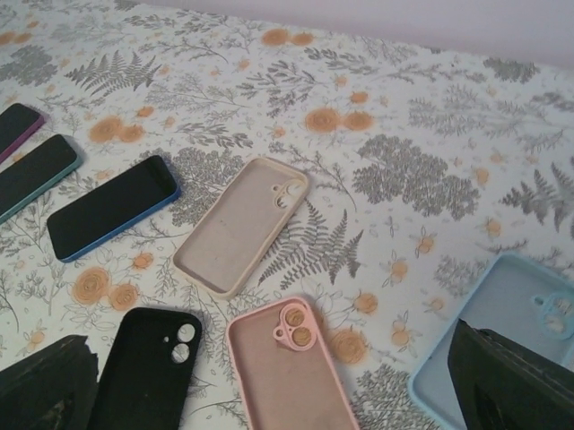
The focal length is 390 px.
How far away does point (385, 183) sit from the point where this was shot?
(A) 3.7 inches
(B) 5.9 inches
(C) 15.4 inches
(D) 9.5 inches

(C) 15.4 inches

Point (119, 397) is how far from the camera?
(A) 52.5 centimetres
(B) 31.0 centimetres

(B) 31.0 centimetres

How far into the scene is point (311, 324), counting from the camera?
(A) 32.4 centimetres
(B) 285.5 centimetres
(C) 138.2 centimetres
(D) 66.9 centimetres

(A) 32.4 centimetres

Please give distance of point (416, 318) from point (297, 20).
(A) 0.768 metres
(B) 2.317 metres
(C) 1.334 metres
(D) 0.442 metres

(D) 0.442 metres

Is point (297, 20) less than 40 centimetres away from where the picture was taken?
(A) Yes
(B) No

(B) No

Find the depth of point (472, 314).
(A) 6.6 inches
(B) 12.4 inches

(B) 12.4 inches

